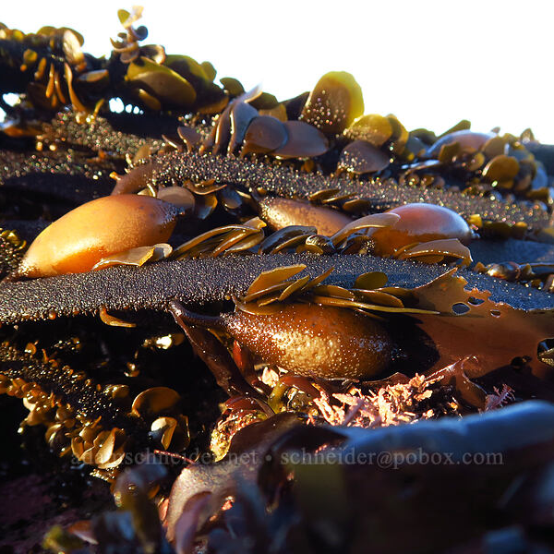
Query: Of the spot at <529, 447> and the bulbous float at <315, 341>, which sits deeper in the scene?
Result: the bulbous float at <315, 341>
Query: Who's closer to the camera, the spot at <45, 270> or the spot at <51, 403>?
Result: the spot at <51, 403>
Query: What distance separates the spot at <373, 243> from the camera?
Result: 6.6 in
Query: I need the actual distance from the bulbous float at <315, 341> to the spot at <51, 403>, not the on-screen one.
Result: 2.9 in
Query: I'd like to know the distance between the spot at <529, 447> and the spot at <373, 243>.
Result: 4.1 in
